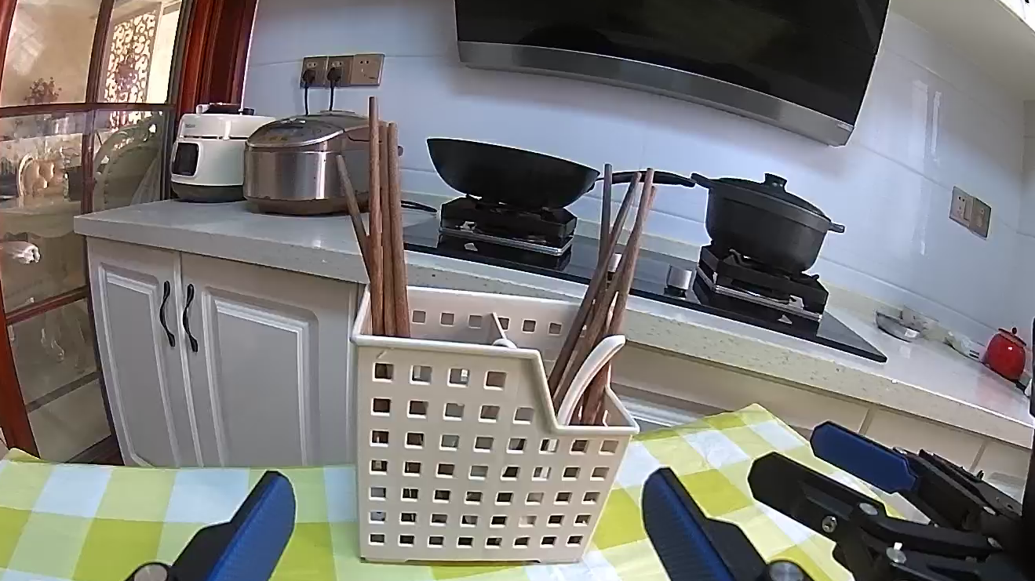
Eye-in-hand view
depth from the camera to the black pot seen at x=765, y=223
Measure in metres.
0.636
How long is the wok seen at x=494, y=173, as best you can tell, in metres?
0.263
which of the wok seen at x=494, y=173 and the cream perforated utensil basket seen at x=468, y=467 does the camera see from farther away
wok
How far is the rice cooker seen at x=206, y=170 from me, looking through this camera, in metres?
0.967
